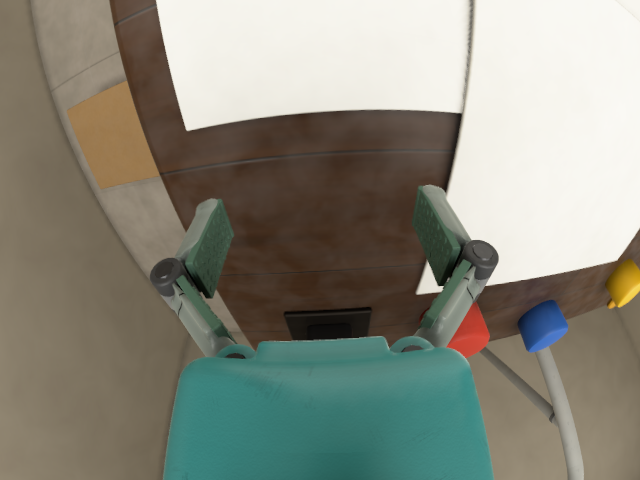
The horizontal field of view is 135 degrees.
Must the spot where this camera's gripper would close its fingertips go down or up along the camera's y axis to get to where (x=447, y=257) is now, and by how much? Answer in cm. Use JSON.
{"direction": "down", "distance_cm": 2.2}

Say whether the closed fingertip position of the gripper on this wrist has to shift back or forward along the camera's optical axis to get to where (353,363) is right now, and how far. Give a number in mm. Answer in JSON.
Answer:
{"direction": "back", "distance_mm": 81}

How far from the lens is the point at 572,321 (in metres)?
1.638

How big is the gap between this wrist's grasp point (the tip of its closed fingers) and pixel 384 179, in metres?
0.107

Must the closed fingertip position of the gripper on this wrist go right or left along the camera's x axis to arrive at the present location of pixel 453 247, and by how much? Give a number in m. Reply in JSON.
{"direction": "right", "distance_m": 0.050}

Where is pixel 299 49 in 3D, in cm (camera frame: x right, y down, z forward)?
(-1.3, -12.2, 14.4)

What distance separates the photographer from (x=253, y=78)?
156 mm

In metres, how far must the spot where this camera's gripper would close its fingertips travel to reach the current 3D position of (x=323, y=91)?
0.090

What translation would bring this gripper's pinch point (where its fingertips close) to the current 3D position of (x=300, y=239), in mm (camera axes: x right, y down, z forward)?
(-19, 15, 131)

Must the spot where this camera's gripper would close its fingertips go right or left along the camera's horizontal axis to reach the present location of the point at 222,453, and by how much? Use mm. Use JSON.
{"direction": "left", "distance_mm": 19}

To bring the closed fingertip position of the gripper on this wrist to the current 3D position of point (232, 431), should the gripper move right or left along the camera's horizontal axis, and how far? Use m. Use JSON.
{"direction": "left", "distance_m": 0.018}

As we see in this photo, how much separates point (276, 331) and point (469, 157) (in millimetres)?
350

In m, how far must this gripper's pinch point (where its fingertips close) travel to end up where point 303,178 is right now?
0.092

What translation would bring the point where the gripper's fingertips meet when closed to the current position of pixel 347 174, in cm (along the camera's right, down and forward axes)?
(2.2, -3.8, 8.2)

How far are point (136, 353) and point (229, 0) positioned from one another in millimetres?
1788

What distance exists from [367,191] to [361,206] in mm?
17

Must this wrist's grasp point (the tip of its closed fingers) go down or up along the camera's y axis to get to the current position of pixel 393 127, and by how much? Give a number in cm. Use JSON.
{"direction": "up", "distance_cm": 7.0}

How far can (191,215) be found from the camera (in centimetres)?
24.3

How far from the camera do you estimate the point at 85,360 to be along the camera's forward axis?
34.48 inches

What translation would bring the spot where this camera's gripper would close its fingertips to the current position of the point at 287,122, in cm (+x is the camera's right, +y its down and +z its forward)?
(-2.4, -7.1, 5.0)
